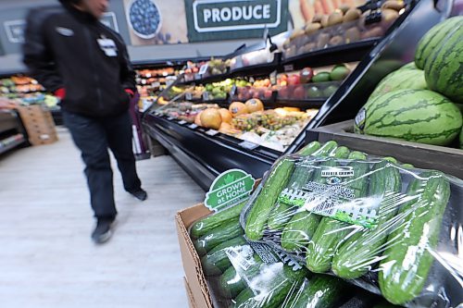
Prompt: Judging from the image, how far is the watermelon at pixel (401, 81) from the point at (273, 228)? In metres, please. Leave out the unit.
Response: 0.584

Prompt: How far off is the point at (460, 82) from the point at (435, 125)? In metres, please. Leave out the unit.
Response: 0.117

Prompt: The watermelon at pixel (401, 81) — depth? In metres, please. Leave out the unit.
Response: 0.763

Prompt: What distance separates the point at (435, 125) from the camera? In metres, please. Leave out the unit.
Response: 0.629

Prompt: Tell me the distance from the camera to the point at (273, 228). In metres, please. Leave out the unit.
Response: 0.550

Prompt: The point at (460, 82): more than 0.34 m from the lens or not? Write 1 for yes and 0 for no.
Response: 1

Prompt: Tell me the distance from the viewpoint to the point at (411, 132). In metres, please. Leave out the unit.
Response: 0.653

